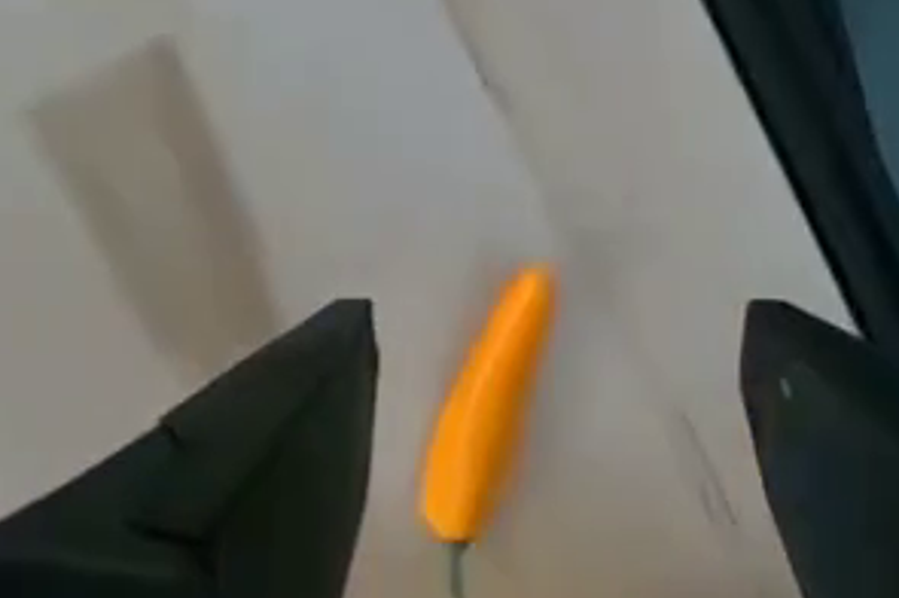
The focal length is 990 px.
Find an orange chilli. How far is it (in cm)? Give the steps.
Location: (486, 404)
Endpoints: (445, 541), (522, 272)
Apparent size = √((522 − 445)² + (541 − 272)²) = 280 px
Actual size ≈ 5.9 cm
Depth = focal length × actual size ÷ apparent size = 990 × 5.9 ÷ 280 = 20.9 cm
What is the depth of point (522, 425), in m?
0.213
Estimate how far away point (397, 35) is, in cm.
20.3
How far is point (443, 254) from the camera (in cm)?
20.8
